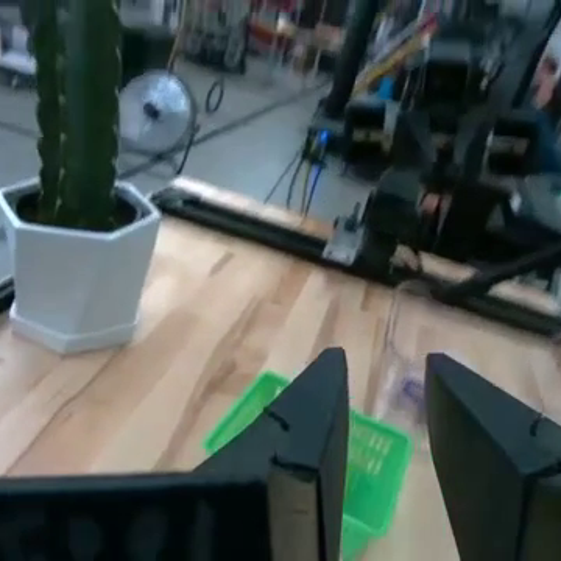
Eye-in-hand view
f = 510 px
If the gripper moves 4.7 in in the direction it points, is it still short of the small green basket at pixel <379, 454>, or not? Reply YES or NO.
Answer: YES
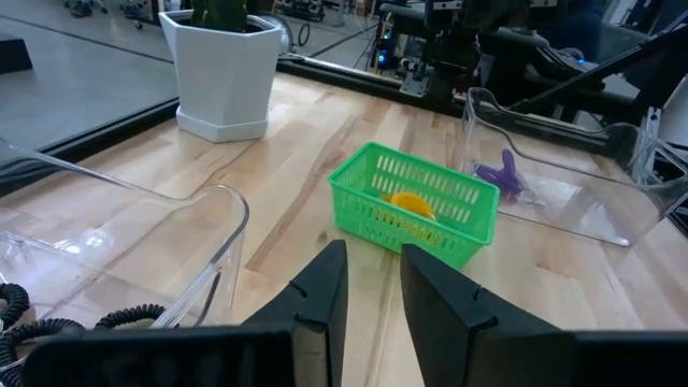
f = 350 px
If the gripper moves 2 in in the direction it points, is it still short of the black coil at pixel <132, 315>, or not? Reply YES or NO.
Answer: YES
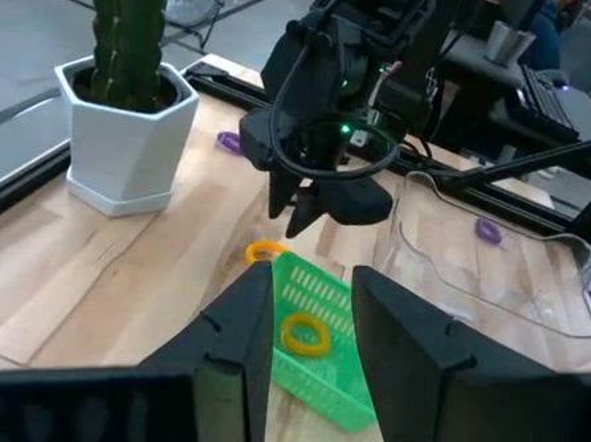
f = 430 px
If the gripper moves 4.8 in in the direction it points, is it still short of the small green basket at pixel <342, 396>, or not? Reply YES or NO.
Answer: YES
